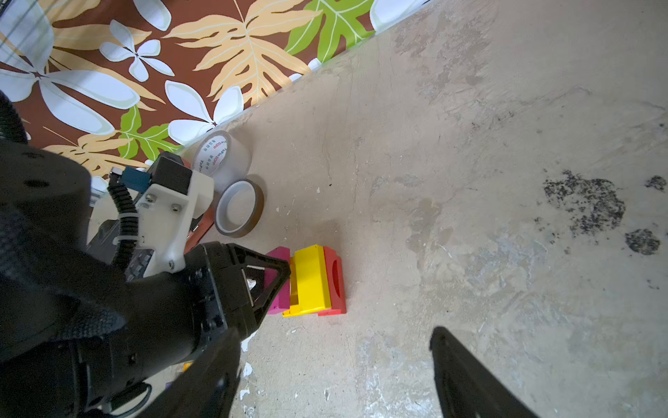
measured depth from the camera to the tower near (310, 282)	23 cm
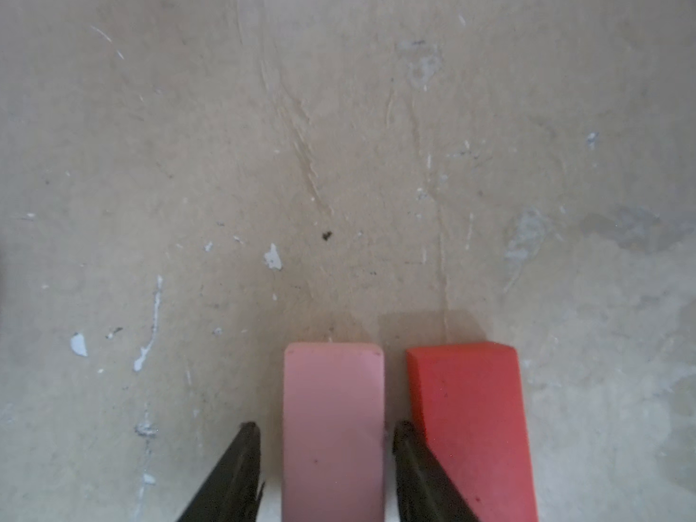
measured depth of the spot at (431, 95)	12 cm
